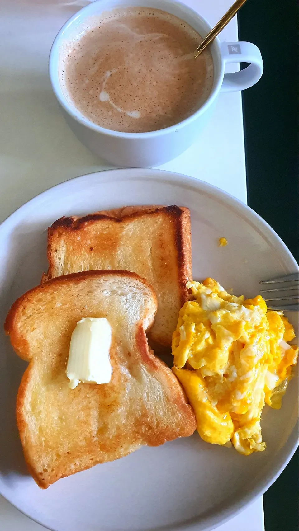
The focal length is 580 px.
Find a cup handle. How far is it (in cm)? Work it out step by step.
Position in the image: (241, 57)
Endpoints: (239, 90), (243, 42)
Size in the image = √((243 - 239)² + (90 - 42)²) = 48 px
Real size ≈ 2.8 cm
Distance = focal length · real size / size in the image = 580 · 2.8 / 48 = 33.8 cm
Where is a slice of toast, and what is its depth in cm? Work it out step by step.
Position in the image: (92, 406)
Endpoints: (82, 272), (98, 462)
Size in the image = √((98 - 82)² + (462 - 272)²) = 191 px
Real size ≈ 11.5 cm
Distance = focal length · real size / size in the image = 580 · 11.5 / 191 = 34.9 cm
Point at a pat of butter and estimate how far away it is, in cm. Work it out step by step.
Position in the image: (90, 352)
Endpoints: (84, 382), (95, 317)
Size in the image = √((95 - 84)² + (382 - 317)²) = 66 px
Real size ≈ 3.9 cm
Distance = focal length · real size / size in the image = 580 · 3.9 / 66 = 34.3 cm
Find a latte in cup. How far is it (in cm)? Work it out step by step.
Position in the image: (136, 70)
Endpoints: (59, 68), (212, 72)
Size in the image = √((212 - 59)² + (72 - 68)²) = 153 px
Real size ≈ 9.1 cm
Distance = focal length · real size / size in the image = 580 · 9.1 / 153 = 34.5 cm
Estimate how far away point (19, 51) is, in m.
0.421
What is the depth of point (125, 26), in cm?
35.4
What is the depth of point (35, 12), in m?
0.427
